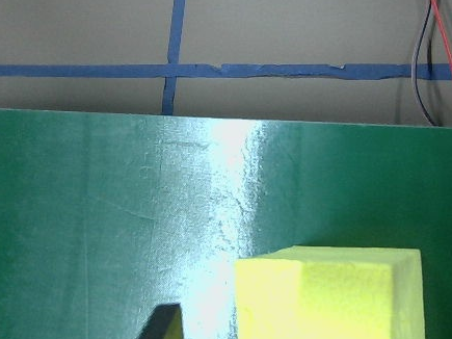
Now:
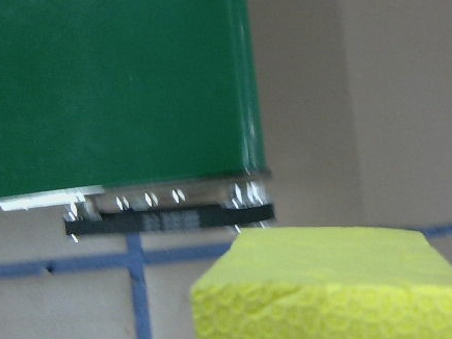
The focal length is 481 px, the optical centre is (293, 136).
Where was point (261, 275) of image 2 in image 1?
moved
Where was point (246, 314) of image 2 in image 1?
moved
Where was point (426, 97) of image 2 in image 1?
out of view
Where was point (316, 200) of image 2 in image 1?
out of view
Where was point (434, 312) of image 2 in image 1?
moved
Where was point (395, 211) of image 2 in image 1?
out of view
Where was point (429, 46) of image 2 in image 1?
out of view
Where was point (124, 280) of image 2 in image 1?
out of view
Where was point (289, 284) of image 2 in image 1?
moved
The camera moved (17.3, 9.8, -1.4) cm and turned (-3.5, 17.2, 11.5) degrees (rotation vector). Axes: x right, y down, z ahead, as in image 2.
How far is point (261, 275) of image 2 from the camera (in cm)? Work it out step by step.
Match in image 1: it moved, so can't triangulate
Depth ≈ 10.6 cm
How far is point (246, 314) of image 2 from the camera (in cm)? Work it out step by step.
Match in image 1: it moved, so can't triangulate
Depth ≈ 10.2 cm
